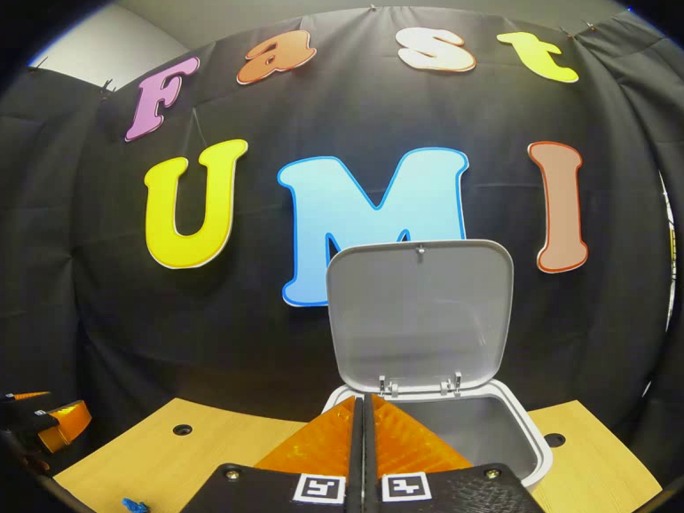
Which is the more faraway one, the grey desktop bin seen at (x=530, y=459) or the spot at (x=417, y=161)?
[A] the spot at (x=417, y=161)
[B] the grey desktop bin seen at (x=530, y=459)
A

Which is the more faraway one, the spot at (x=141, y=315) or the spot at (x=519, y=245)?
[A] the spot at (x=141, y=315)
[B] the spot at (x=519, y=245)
A

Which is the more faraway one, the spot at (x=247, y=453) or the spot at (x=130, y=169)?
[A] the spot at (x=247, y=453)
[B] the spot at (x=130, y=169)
B

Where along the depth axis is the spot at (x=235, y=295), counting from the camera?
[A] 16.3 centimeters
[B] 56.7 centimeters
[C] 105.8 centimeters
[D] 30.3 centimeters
B

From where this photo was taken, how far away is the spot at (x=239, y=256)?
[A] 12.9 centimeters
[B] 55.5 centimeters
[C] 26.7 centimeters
B

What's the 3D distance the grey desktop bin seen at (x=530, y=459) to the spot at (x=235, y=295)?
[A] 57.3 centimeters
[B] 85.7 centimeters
A

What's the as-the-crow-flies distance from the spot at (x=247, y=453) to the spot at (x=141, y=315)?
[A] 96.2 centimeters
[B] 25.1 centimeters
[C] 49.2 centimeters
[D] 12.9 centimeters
C

